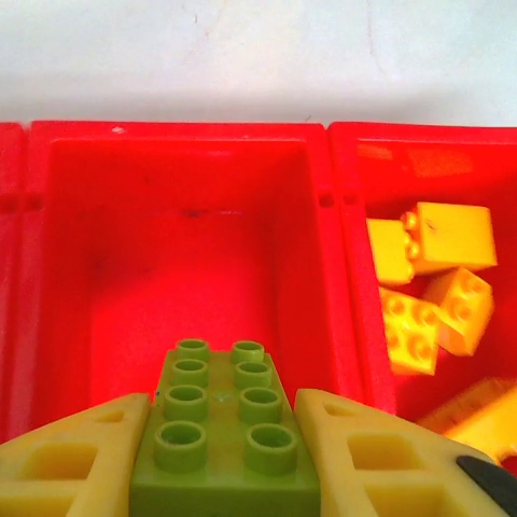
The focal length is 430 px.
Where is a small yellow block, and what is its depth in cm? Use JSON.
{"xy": [453, 234], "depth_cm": 21.7}
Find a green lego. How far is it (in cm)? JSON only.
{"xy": [223, 452], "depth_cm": 7.7}
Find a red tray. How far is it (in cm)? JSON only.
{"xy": [391, 167], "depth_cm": 19.5}
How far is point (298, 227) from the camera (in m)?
0.187
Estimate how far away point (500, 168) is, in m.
0.200
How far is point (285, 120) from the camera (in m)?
0.265
